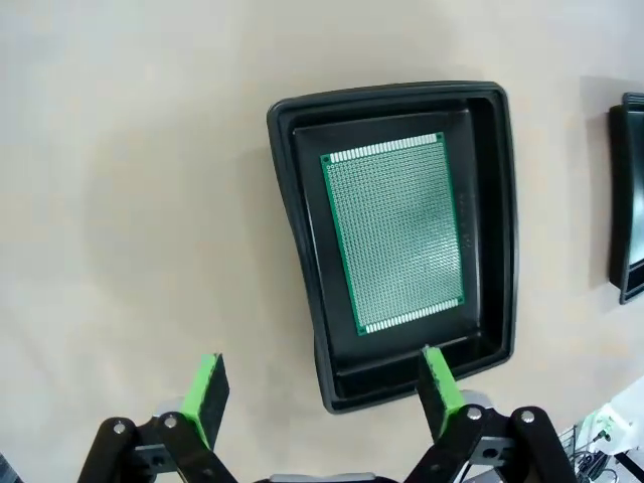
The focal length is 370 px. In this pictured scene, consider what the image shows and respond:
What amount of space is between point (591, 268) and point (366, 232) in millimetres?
226

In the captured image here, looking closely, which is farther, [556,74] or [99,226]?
[556,74]

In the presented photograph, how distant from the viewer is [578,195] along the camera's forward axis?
24.7 centimetres

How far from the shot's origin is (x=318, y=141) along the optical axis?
0.20m

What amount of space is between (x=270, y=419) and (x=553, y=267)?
0.840 feet

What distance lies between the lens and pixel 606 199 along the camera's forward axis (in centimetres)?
25.5

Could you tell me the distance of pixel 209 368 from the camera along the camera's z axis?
126 mm

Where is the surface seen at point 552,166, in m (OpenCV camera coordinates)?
(0.178, -0.062, 0.236)

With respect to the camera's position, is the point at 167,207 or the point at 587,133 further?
the point at 587,133

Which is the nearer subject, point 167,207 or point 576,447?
point 167,207

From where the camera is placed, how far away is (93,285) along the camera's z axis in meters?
0.20

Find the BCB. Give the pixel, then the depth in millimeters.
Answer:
(394, 233), 225 millimeters

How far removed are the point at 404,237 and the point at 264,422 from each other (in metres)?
0.17

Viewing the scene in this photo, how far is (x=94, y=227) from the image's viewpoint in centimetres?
19.4

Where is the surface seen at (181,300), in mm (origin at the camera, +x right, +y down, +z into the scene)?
(-88, 33, 214)

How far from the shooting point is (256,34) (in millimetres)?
183

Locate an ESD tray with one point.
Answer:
[285,189]

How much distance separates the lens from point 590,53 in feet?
0.72

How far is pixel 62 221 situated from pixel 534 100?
0.34m
